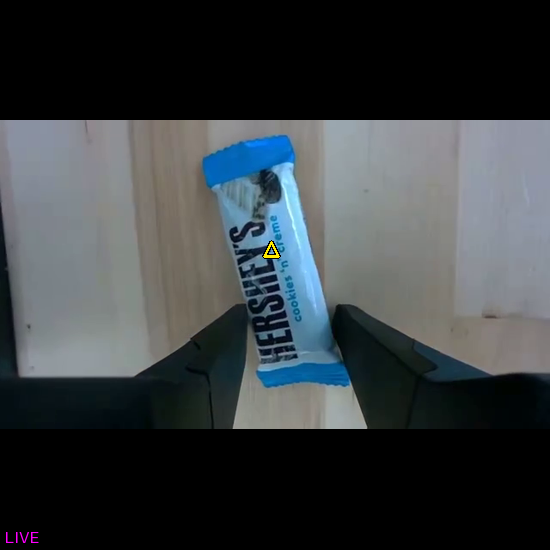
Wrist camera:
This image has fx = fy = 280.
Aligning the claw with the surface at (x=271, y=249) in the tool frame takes 0.01 m left and 0.03 m up.
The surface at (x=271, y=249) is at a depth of 0.10 m.
